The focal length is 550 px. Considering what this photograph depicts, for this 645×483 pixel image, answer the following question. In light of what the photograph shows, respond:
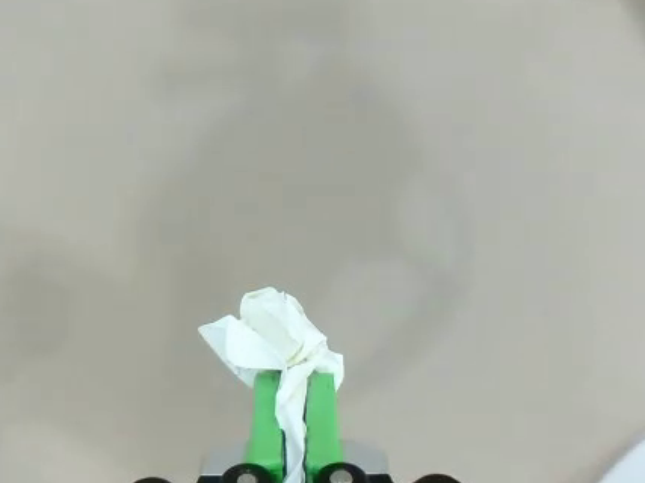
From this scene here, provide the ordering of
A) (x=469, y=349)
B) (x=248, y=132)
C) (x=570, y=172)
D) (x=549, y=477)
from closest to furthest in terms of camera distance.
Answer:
(x=248, y=132) < (x=570, y=172) < (x=469, y=349) < (x=549, y=477)

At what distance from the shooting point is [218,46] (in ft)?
0.828

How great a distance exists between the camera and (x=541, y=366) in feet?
1.079

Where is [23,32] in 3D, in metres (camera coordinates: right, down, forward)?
(-0.150, -0.107, 0.235)

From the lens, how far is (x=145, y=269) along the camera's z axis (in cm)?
27.7

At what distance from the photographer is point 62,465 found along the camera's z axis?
0.989 ft

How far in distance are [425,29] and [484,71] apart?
39mm

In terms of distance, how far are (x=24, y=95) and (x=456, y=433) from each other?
0.323 meters

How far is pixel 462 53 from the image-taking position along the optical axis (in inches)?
10.61

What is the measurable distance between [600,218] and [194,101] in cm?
24.3

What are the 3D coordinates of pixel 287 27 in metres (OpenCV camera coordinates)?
(-0.016, -0.105, 0.255)

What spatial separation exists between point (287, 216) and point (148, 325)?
96 mm

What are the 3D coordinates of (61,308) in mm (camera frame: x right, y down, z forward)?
(-143, 36, 276)

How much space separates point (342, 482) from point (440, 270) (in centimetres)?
21.4

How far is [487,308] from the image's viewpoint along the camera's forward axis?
0.311m

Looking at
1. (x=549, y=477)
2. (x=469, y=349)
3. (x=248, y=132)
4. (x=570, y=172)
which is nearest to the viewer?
(x=248, y=132)

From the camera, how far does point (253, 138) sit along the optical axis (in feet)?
0.876

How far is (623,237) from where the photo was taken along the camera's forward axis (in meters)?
0.313

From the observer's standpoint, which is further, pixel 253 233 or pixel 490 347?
pixel 490 347

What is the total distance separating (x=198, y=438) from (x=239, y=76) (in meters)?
0.208

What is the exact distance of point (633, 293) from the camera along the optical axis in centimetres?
32.6

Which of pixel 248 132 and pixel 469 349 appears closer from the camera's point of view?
pixel 248 132

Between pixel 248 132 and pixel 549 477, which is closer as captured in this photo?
pixel 248 132
